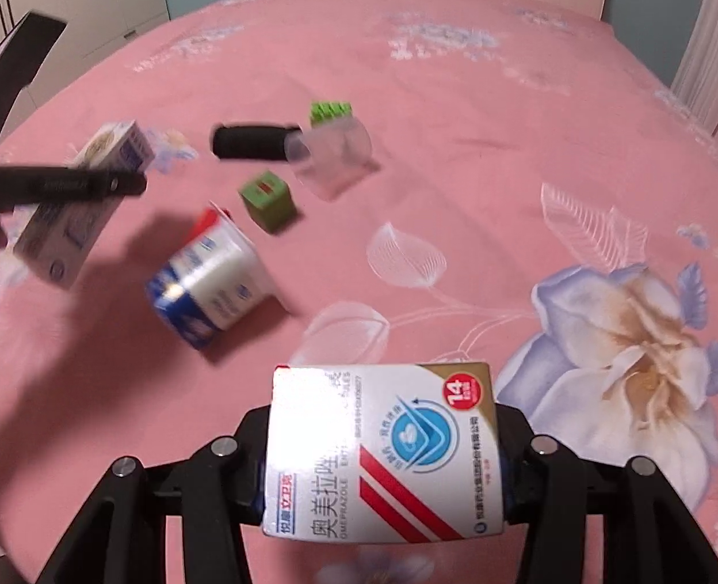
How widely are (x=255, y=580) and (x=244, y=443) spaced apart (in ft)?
0.313

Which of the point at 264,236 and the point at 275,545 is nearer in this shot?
the point at 275,545

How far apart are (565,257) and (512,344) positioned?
8.9cm

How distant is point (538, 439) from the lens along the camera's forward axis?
0.235 feet

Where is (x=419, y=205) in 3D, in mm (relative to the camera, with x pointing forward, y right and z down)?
(260, 46, -66)

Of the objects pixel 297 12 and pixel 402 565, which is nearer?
pixel 402 565

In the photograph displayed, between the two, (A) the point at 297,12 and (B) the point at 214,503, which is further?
(A) the point at 297,12

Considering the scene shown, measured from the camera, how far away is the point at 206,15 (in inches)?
36.88

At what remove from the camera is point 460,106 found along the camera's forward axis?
0.357 metres

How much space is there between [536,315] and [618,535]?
6.59 inches

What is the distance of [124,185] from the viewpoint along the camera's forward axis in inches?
7.27

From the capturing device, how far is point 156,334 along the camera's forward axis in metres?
0.203

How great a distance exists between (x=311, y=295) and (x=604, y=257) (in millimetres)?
218

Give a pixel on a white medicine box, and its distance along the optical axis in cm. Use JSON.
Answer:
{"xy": [381, 451], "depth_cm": 7.3}

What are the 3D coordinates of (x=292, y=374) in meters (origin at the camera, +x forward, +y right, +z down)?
(0.086, -0.017, 0.021)

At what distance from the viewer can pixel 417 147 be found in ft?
1.009

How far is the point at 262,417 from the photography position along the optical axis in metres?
0.087

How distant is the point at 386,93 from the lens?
0.380 metres
